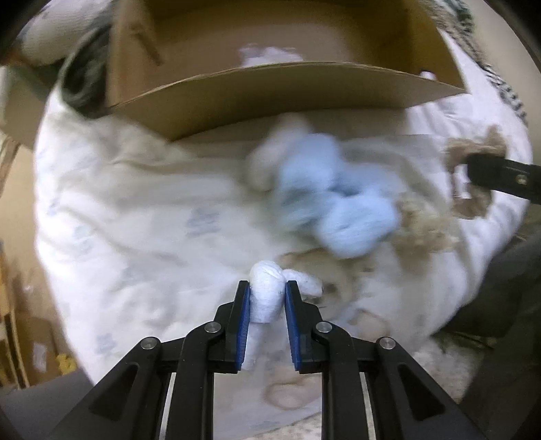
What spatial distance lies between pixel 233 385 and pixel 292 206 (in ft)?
0.479

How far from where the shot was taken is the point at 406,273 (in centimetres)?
15.8

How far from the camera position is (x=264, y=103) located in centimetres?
14.1

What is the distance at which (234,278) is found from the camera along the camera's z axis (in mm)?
149

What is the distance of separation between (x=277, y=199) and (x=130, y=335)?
0.164 meters

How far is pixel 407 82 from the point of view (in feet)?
0.358

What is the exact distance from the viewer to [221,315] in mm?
84

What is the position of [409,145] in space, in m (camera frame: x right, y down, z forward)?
(0.151, -0.084, 0.184)

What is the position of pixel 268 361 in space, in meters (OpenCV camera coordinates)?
(-0.001, 0.107, 0.135)

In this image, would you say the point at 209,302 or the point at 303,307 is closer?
the point at 303,307

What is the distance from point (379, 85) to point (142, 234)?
0.218m

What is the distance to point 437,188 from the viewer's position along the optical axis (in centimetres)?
18.2

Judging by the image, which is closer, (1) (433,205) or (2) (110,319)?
(2) (110,319)

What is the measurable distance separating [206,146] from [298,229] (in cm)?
10.3

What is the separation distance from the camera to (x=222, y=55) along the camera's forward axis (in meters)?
0.168

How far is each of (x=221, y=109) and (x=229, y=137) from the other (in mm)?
37

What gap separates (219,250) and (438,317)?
0.237 meters

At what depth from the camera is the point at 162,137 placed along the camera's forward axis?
154 mm

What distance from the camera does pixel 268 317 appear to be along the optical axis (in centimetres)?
10.5

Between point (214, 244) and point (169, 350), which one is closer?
point (169, 350)

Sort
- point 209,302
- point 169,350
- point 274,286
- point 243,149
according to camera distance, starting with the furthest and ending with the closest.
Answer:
point 243,149, point 209,302, point 274,286, point 169,350

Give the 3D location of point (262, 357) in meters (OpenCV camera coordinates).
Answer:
(-0.006, 0.103, 0.135)

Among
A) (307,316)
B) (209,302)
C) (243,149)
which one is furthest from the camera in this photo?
(243,149)
